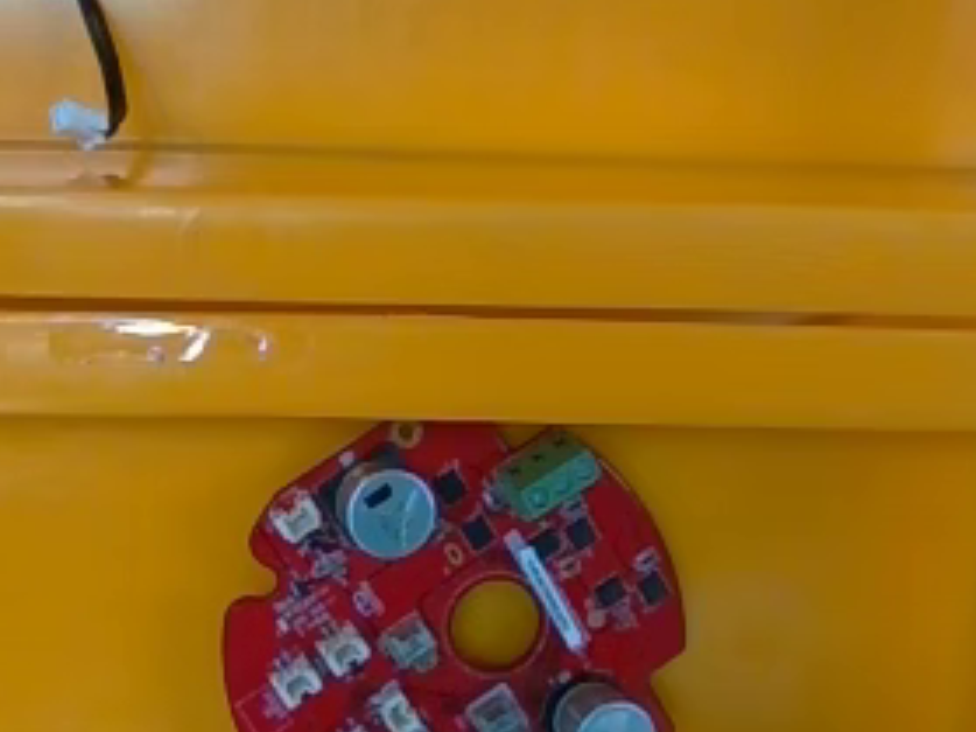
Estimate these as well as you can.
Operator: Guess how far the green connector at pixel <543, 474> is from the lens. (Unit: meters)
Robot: About 0.254m from the camera.
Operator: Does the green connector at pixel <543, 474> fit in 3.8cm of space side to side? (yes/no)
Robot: yes
